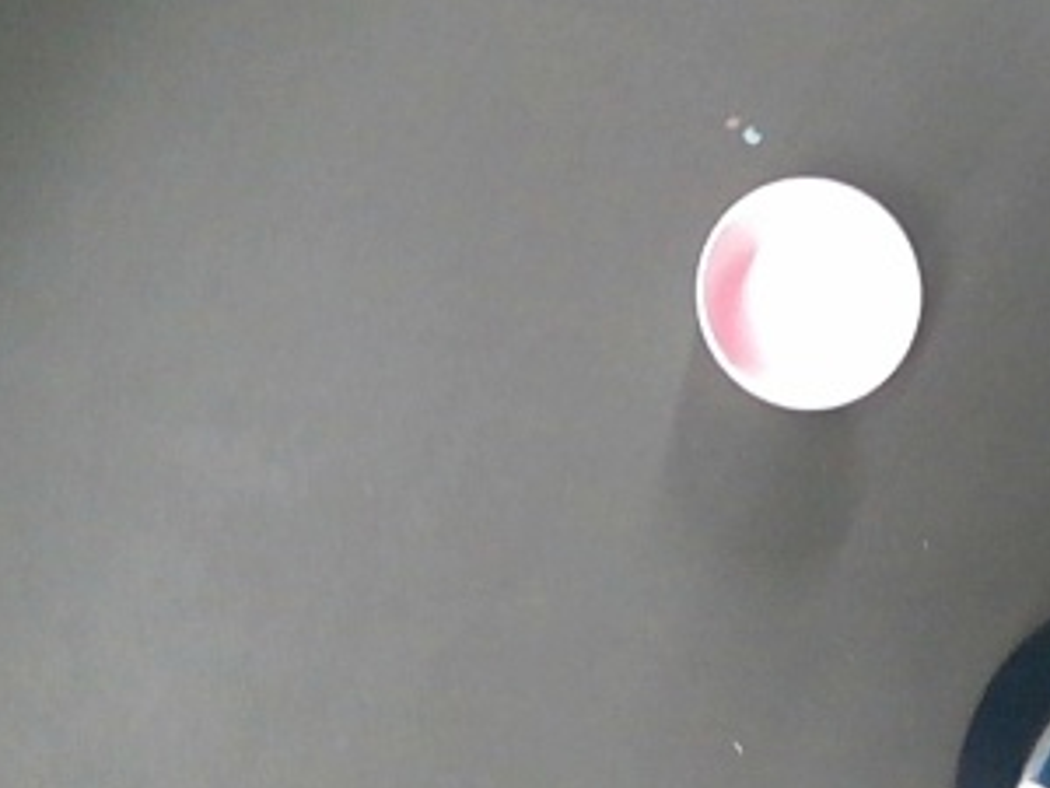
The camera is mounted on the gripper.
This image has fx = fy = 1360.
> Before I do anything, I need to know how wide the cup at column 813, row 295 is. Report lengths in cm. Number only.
7.7
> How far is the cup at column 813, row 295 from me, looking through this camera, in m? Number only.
0.455
